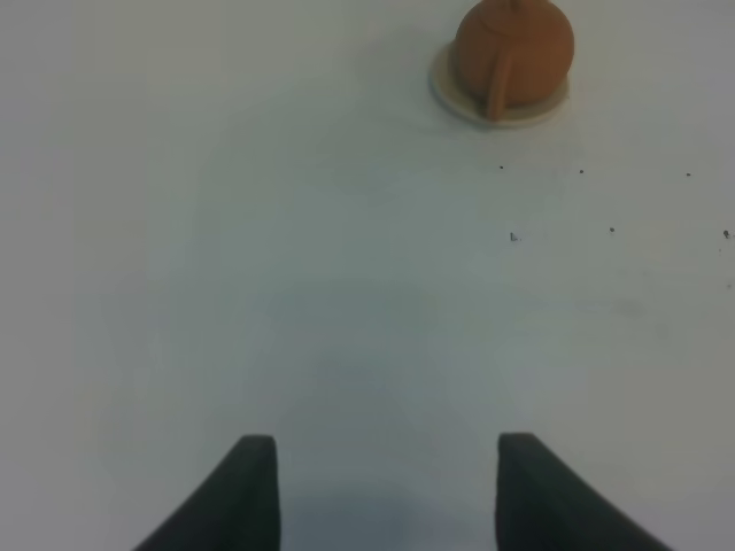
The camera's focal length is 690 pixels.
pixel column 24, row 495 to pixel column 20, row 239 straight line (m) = 0.161
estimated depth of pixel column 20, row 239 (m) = 0.431
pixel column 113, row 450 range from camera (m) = 0.362
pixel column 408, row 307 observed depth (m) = 0.413
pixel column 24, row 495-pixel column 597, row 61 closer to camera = pixel column 24, row 495
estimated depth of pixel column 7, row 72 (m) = 0.508
